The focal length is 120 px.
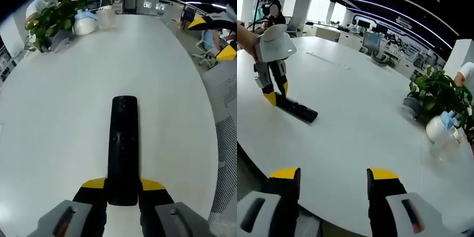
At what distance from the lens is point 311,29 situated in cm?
252.8

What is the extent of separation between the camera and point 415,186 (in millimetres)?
258

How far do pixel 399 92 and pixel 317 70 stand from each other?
452 mm

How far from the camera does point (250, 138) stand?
172mm

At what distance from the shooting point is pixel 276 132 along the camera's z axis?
0.21 m

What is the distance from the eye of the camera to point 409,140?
0.38 meters

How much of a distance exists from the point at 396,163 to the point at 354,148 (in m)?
0.13

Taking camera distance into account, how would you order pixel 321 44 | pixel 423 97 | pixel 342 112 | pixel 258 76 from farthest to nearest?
1. pixel 321 44
2. pixel 423 97
3. pixel 342 112
4. pixel 258 76

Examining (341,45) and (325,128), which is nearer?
(325,128)

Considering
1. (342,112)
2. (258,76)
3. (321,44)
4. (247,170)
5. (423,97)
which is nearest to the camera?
(247,170)

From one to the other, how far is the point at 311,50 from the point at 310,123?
62.3cm

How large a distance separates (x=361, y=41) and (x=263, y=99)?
2665 mm

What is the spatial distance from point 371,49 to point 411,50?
3.65m

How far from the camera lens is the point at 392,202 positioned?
0.06m

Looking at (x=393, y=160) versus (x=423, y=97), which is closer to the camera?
(x=393, y=160)

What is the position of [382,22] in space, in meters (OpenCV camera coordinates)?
(1.549, -4.454, 3.984)

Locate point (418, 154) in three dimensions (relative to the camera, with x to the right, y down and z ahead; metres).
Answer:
(0.225, 0.123, 0.348)

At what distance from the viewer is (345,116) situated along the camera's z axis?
332mm

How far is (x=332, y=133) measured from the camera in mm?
276

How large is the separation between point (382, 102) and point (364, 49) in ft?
6.20

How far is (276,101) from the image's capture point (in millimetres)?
257

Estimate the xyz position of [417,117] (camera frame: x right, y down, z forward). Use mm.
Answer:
(299, -1, 497)
